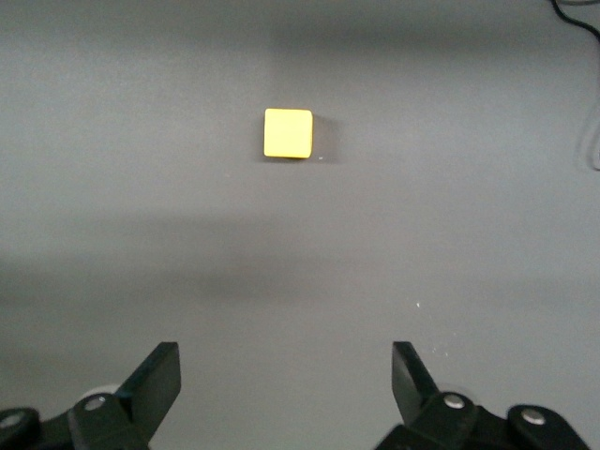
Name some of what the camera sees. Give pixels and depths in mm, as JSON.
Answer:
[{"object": "block", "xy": [288, 131], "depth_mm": 390}]

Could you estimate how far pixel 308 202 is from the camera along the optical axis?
1.503 feet

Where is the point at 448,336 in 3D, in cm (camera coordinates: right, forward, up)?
(19.9, 49.2, -15.0)

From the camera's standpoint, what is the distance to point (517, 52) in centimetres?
40.5

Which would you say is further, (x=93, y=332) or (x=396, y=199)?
(x=93, y=332)

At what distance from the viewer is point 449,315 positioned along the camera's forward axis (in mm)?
485

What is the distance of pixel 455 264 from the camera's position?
467 millimetres

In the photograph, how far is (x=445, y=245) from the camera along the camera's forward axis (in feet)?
1.515

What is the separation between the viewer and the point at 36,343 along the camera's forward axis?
529mm

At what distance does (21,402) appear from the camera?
0.556m

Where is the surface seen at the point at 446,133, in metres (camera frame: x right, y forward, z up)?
(0.171, 0.429, 0.110)

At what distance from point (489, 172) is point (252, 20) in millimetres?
332

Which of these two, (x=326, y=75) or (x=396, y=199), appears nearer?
(x=326, y=75)

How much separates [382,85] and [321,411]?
0.454 metres

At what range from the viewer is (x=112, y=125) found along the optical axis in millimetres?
448

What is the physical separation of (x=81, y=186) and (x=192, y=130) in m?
0.168

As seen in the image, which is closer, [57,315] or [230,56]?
[230,56]

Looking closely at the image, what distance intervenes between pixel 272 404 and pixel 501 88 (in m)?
0.517
